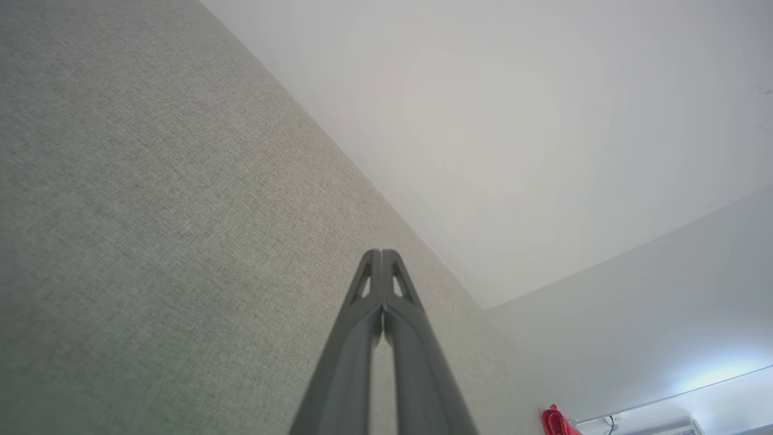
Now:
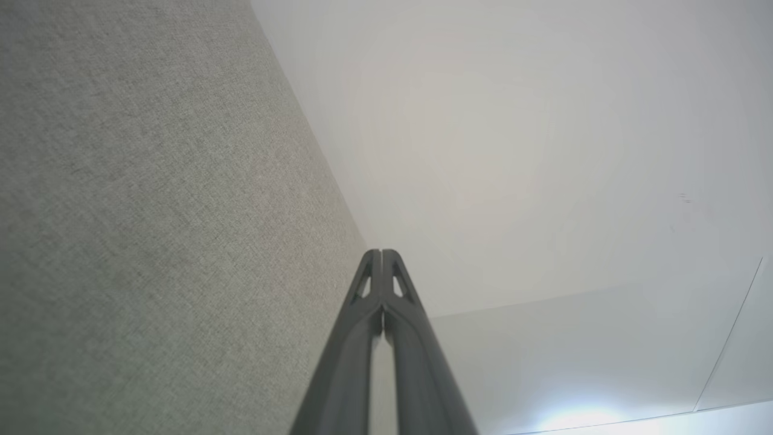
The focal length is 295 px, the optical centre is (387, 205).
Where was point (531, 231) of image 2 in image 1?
[592, 183]
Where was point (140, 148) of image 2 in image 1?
[219, 208]
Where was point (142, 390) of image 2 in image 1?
[266, 387]
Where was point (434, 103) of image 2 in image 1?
[450, 91]
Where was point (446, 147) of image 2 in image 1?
[475, 127]
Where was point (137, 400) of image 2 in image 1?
[265, 394]
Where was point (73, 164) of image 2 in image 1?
[179, 232]
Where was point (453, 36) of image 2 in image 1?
[448, 23]
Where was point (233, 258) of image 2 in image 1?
[308, 276]
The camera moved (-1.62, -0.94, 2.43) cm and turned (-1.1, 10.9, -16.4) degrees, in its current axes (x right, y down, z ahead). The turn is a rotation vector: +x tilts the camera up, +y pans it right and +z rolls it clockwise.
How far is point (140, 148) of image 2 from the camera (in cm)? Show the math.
Same point in image 1: (219, 208)
Lens distortion: too large to triangulate
Depth ≈ 15.0 cm
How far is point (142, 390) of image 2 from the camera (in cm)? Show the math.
Same point in image 1: (266, 387)
Lens distortion: too large to triangulate
Depth ≈ 12.5 cm
